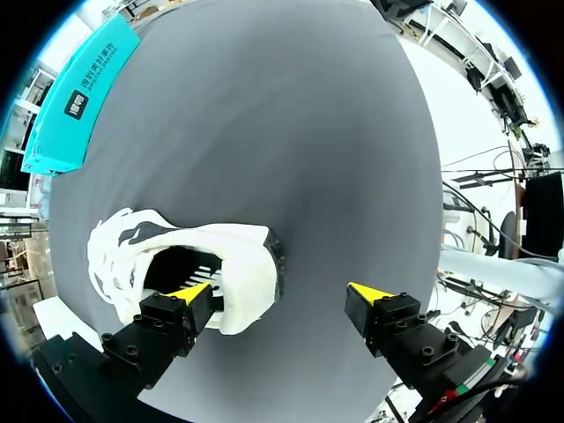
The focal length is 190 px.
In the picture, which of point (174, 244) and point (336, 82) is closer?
point (174, 244)

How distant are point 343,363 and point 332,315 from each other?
0.334 ft

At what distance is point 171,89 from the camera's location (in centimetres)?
21.2

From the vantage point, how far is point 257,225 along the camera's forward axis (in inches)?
8.20

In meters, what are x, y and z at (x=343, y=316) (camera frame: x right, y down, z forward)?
(0.081, 0.131, 0.207)

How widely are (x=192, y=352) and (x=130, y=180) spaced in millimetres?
280

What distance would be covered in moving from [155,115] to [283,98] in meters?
0.200

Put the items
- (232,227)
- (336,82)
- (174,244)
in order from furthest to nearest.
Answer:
(336,82) > (232,227) > (174,244)

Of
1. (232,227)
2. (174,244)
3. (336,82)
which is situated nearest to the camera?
(174,244)

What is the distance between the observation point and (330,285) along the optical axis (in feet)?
0.681

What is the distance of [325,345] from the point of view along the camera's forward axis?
0.206 meters

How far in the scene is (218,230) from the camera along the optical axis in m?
0.191

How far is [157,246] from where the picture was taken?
121mm

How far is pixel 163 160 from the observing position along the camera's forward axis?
0.688 ft

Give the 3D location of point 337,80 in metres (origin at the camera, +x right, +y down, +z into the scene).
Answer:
(0.084, -0.200, 0.212)

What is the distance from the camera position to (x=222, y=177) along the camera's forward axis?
8.24 inches

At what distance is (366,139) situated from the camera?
0.690 feet

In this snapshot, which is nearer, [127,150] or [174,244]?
[174,244]

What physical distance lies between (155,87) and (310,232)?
35.3 centimetres

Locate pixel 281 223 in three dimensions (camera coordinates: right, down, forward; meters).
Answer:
(0.001, 0.008, 0.208)

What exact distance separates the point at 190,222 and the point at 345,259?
0.192 metres

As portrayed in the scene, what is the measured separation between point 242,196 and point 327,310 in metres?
0.173

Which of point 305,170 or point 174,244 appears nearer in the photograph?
point 174,244
